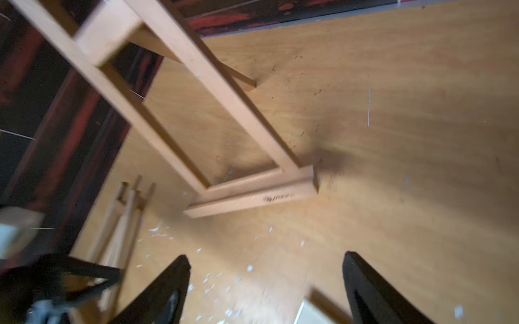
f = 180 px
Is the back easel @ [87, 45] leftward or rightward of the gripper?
left
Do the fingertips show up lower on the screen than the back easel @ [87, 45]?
yes
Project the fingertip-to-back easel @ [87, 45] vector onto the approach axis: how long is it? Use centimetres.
10.4
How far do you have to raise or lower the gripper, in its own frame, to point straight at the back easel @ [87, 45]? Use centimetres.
up: 10.0
